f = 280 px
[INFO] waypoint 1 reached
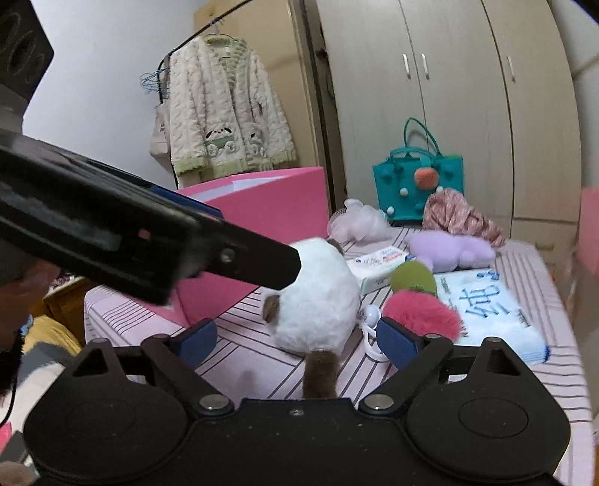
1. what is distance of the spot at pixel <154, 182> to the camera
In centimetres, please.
137.3
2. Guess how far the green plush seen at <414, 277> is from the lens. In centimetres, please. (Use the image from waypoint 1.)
21.8
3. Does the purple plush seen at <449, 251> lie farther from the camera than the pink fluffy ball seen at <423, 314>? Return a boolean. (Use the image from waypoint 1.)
True
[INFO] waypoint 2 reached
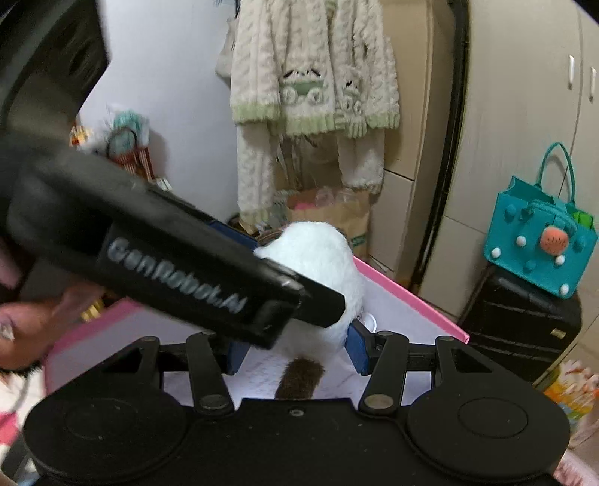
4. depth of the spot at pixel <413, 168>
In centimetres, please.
93.1
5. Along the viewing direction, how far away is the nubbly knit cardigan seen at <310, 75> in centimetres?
62.3
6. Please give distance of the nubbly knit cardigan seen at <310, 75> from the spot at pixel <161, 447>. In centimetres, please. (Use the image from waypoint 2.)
78.4
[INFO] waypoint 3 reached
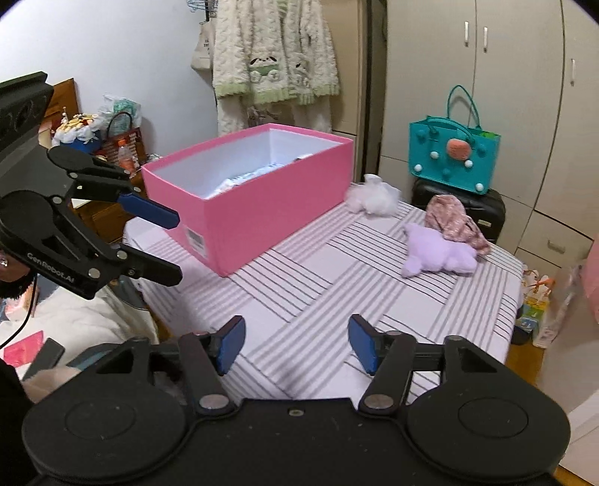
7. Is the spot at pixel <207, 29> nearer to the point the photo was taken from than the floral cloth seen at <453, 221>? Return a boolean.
False
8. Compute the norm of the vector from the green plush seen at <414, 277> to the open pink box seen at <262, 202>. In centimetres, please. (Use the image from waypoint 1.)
17.1
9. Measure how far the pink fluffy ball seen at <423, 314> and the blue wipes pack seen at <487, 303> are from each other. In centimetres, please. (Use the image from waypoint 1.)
8.2
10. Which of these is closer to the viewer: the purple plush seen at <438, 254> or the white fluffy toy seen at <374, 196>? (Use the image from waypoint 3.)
purple plush
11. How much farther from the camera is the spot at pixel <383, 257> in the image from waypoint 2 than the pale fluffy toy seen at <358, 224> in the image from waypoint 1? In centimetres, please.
85.4
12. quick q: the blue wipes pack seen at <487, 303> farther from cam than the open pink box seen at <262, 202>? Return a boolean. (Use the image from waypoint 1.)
False
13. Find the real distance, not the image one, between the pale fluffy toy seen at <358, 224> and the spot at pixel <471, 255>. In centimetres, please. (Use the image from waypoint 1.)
16.1
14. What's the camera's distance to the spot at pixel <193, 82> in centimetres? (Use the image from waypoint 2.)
99.1
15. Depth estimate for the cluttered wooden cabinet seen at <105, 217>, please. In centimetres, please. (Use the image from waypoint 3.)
93.2
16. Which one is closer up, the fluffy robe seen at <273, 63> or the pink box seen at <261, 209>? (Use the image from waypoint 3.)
pink box
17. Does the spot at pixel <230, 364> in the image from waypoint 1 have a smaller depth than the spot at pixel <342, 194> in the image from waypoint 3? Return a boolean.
True
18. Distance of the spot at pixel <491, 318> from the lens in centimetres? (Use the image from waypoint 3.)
26.4
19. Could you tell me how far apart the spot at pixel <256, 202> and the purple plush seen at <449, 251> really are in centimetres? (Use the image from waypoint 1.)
20.8
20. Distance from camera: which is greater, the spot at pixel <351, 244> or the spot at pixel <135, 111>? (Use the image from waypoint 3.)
spot at pixel <135, 111>
